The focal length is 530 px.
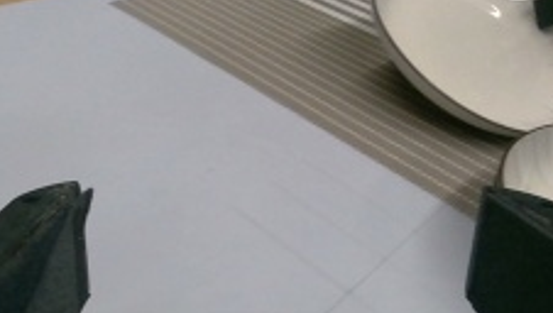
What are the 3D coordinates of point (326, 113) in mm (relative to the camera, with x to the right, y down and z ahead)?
(31, -27, 348)

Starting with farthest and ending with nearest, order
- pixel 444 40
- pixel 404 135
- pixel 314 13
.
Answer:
pixel 314 13, pixel 444 40, pixel 404 135

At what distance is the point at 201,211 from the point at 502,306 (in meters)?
0.18

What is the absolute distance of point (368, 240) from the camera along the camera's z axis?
0.862 ft

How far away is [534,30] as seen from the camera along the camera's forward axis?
42.5 centimetres

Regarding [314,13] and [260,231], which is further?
[314,13]

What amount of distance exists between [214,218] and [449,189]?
0.14 meters

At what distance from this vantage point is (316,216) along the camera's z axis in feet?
0.88

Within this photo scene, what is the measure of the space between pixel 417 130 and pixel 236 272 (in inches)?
6.85

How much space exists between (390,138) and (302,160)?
6.6 centimetres

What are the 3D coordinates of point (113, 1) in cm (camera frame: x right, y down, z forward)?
(-13.5, -12.8, 43.3)

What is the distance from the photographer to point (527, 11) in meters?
0.43

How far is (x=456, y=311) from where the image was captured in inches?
9.37

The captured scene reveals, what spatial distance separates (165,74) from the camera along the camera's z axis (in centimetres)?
35.3

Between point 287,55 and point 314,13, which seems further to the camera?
point 314,13

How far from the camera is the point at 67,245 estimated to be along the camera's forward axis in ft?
0.28

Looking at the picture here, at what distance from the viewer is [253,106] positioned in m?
0.34

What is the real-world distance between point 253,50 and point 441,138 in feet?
0.49

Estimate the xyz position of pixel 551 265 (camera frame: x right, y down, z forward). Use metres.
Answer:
(0.041, 0.016, 0.082)

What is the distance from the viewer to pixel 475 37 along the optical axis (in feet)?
1.35

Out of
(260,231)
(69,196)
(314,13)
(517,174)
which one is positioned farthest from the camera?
(314,13)

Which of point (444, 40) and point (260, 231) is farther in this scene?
point (444, 40)

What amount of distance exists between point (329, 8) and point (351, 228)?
0.28 metres
